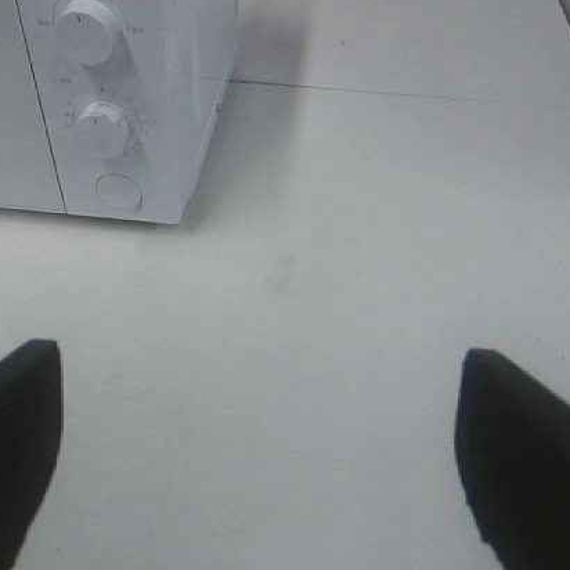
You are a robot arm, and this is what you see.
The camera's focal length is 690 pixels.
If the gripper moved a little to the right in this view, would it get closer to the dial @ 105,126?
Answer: No.
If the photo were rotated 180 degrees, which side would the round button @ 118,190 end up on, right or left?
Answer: Right.
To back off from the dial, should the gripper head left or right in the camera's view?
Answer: Right.
